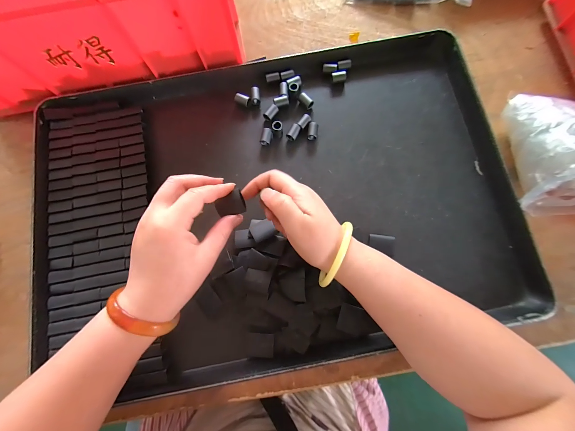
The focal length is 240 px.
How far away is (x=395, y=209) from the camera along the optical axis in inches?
12.47

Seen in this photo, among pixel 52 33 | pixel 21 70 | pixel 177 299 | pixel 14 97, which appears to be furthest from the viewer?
pixel 14 97

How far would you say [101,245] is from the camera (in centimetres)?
30.5

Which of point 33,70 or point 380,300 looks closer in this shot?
point 380,300

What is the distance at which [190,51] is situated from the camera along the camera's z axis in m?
0.321

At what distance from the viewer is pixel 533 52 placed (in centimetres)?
36.3

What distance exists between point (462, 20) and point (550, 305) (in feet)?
1.364

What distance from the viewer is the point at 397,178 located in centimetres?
32.5

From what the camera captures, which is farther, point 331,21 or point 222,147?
point 331,21

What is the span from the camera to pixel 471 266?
30.7 centimetres

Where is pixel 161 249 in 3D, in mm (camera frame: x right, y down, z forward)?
(-103, 28, 201)

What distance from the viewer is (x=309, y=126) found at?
1.089 feet

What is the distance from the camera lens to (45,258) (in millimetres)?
302

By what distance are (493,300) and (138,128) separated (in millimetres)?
510

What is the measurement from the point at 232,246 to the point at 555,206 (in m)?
0.396

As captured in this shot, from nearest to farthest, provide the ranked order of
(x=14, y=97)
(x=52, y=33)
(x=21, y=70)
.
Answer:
(x=52, y=33)
(x=21, y=70)
(x=14, y=97)

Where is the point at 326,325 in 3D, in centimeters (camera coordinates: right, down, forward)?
(4.5, 12.9, 28.5)

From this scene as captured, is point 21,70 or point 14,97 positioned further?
point 14,97

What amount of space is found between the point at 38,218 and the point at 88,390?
0.764 ft

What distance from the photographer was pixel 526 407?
19.4cm

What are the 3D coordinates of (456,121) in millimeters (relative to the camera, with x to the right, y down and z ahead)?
(233, -130, 337)

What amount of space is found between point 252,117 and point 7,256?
0.375 m

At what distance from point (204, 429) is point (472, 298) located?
1.313 feet
